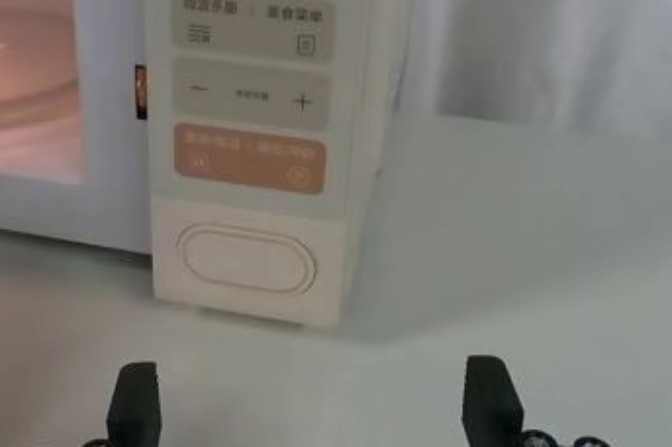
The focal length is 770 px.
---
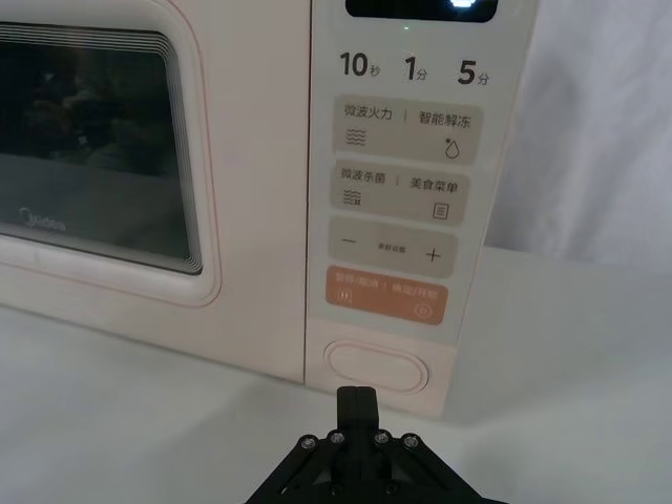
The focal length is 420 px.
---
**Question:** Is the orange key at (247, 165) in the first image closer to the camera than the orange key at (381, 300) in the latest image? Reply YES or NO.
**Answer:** NO

